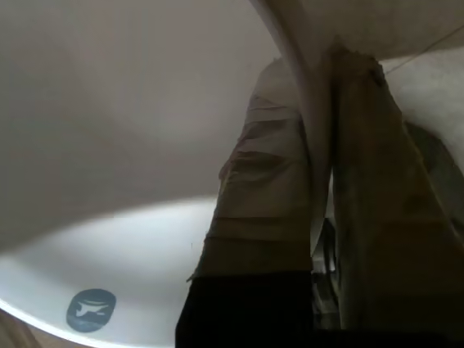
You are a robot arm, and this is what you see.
<question>How far away does the small grey-blue sticker sit from the point where this was shot? (Unit: centimetres) Round it.</question>
<answer>16 cm</answer>
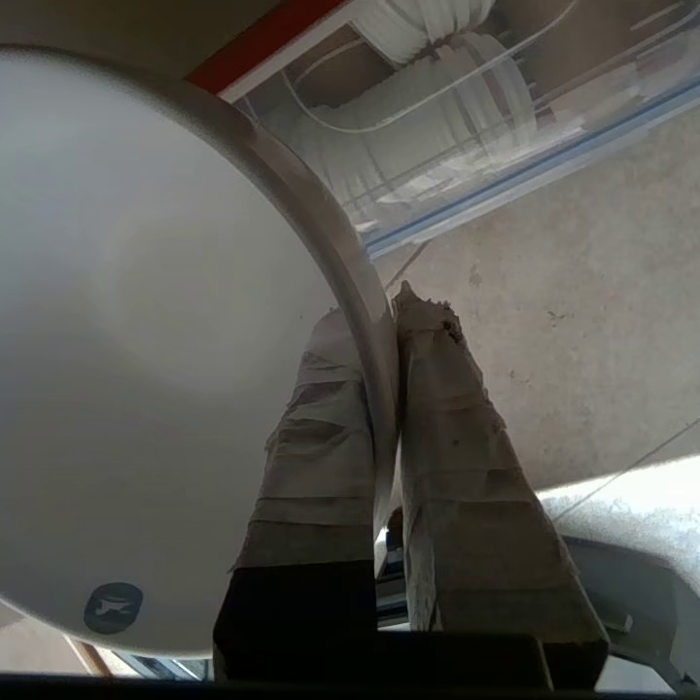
<question>How far away does the small grey sticker sit from the point where this was shot? (Unit: centimetres) Round it.</question>
<answer>14 cm</answer>
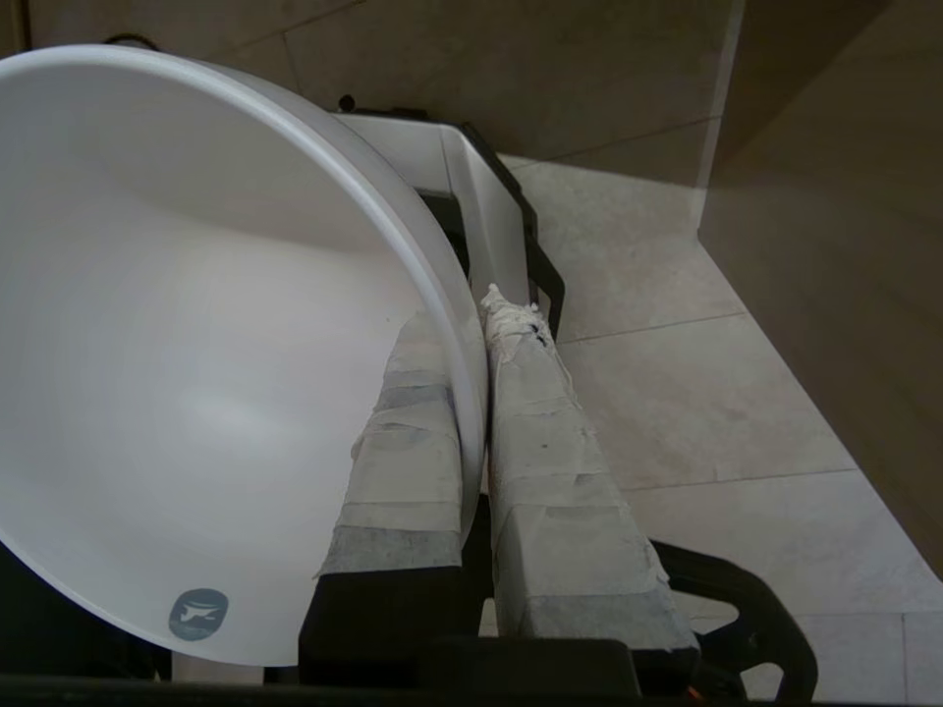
<question>How far away does the plain white bowl sit from the point where this was shot? (Unit: centimetres) Round it.</question>
<answer>16 cm</answer>
